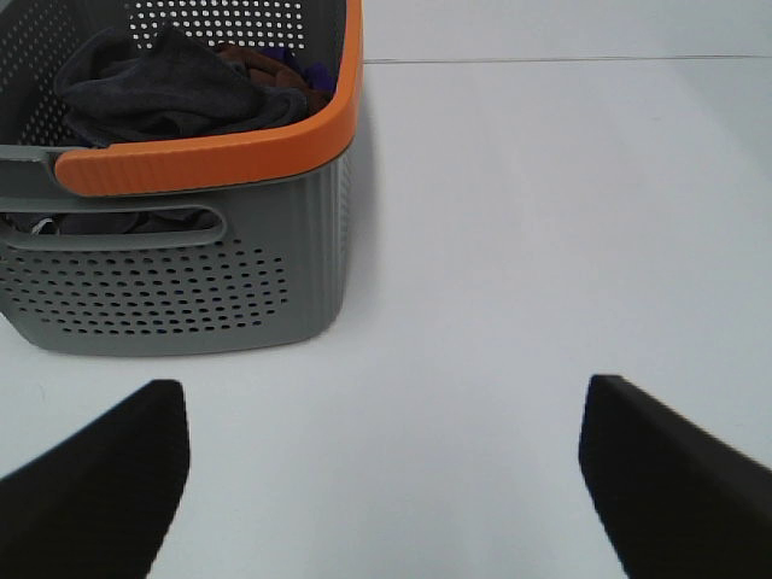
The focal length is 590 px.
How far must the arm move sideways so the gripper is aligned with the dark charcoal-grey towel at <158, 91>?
left 6.4 inches
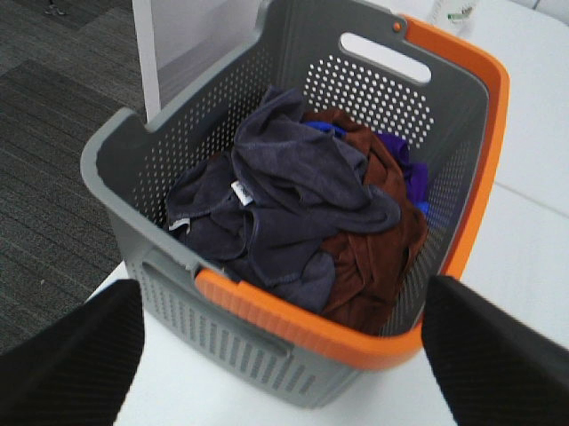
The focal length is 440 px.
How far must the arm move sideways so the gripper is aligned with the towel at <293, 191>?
right 0.6 inches
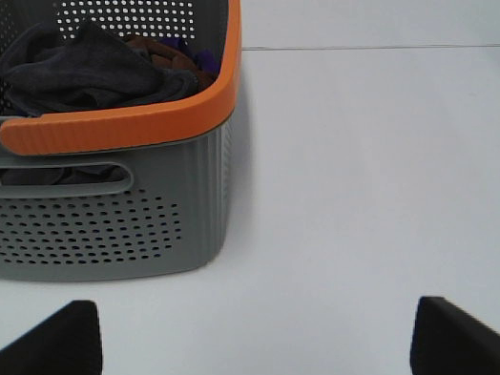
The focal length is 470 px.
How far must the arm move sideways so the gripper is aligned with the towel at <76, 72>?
left 6.4 inches
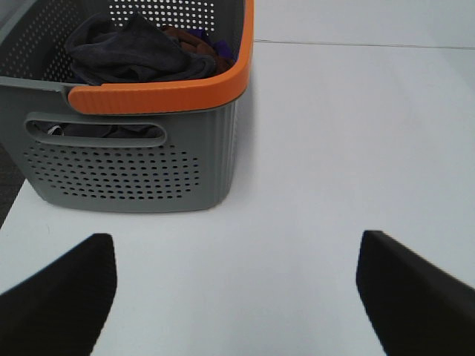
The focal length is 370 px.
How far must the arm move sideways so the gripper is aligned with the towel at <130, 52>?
left 4.9 inches
